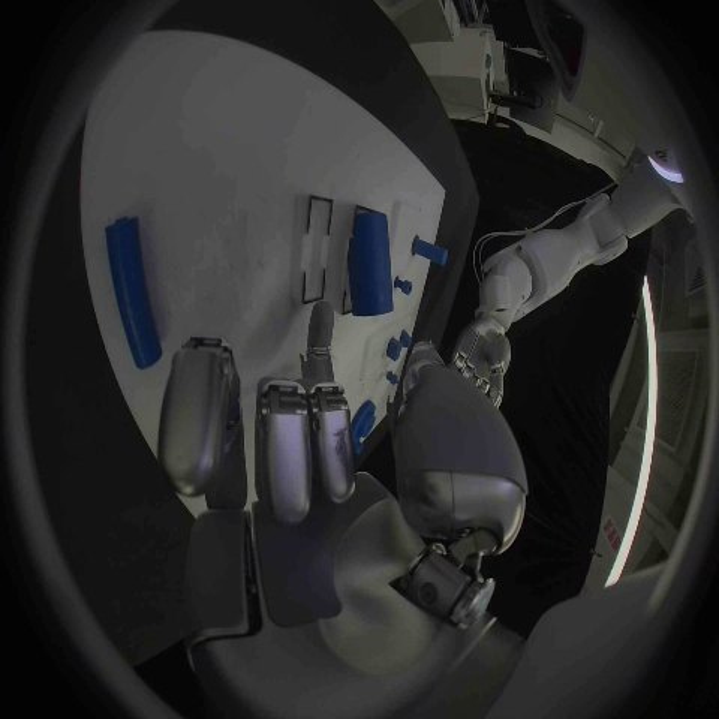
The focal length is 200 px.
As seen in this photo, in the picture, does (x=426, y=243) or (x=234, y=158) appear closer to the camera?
(x=234, y=158)

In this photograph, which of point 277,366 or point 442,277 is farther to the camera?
point 442,277

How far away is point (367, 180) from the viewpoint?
142 mm

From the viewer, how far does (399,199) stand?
0.605 ft

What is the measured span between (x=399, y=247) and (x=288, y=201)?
14.0 centimetres

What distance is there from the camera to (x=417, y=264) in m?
0.265

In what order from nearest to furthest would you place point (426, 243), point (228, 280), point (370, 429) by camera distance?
point (228, 280) < point (426, 243) < point (370, 429)

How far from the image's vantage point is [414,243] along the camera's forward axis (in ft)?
0.747

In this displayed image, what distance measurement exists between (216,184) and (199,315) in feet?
0.177

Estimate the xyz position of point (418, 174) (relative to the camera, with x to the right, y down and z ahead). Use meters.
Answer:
(0.075, -0.176, 0.194)

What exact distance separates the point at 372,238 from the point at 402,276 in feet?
0.395

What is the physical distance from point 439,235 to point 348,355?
0.253m

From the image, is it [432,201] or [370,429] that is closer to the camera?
[432,201]

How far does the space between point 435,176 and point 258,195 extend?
0.840 ft

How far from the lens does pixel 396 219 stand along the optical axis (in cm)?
18.7

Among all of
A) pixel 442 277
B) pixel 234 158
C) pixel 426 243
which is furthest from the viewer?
pixel 442 277

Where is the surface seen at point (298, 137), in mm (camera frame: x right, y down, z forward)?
(-33, -104, 88)

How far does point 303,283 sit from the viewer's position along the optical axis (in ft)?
0.408

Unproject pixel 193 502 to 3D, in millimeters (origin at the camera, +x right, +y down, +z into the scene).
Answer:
(-117, 83, 104)

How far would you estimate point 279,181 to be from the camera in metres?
0.093

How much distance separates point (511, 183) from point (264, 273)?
1441mm

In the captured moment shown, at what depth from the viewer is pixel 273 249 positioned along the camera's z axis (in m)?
0.109

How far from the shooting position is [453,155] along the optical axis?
0.819 ft
